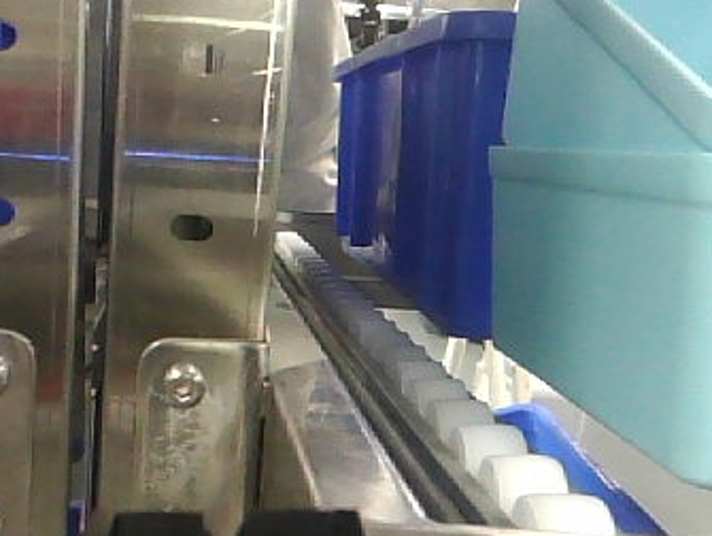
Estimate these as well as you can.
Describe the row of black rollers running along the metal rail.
The rollers along the rail are white, not black.

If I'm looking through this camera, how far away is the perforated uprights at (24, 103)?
The estimated depth of the perforated uprights at (24, 103) from the camera is 262 millimeters.

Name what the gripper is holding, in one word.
Nothing

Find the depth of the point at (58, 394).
The point at (58, 394) appears at a camera distance of 290 millimeters.

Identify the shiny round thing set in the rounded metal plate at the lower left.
A bolt

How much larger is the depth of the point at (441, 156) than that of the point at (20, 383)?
The distance from the camera to the point at (441, 156) minus the distance to the point at (20, 383) comes out to 290 millimeters.

